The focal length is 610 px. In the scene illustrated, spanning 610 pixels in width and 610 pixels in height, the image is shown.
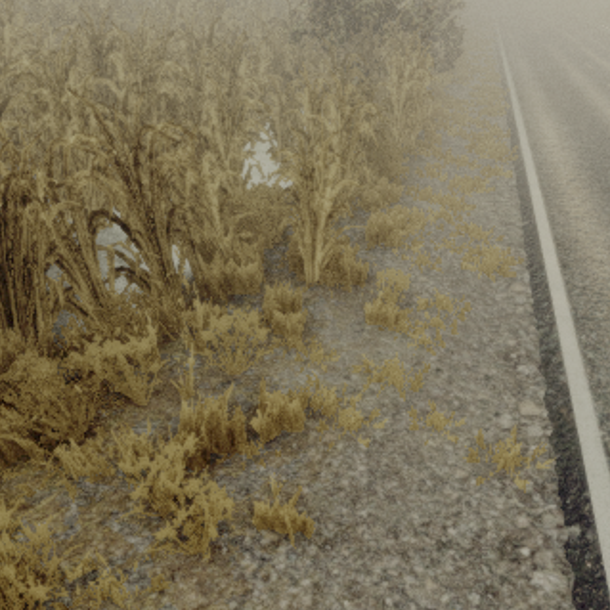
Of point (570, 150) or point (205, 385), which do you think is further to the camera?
point (570, 150)

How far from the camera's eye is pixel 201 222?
6.80 m

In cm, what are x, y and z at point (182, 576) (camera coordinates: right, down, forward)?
(-66, 152, 344)

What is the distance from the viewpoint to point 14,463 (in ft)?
14.5

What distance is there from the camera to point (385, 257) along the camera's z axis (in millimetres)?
7402

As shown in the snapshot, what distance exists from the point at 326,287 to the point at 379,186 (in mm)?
2940

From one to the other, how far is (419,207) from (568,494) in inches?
230

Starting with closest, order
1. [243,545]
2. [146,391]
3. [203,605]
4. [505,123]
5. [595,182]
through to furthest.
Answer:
1. [203,605]
2. [243,545]
3. [146,391]
4. [595,182]
5. [505,123]

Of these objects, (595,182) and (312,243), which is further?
(595,182)

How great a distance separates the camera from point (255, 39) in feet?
50.1

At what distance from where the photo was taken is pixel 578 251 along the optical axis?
7.47 m

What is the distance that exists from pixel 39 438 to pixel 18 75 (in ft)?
15.1

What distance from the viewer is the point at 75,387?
4148 mm

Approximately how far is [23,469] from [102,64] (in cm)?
763

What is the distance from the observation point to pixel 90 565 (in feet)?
11.3

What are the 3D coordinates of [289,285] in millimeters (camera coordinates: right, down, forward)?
(-103, -163, 6056)

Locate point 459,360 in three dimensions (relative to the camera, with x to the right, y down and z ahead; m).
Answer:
(1.44, 0.51, 5.46)

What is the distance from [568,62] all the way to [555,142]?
52.5 ft

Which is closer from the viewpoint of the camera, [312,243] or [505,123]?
[312,243]

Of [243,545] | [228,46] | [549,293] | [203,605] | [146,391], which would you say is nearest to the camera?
[203,605]

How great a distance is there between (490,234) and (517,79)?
1441cm

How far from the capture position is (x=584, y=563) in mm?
3348

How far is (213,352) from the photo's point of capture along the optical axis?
500cm
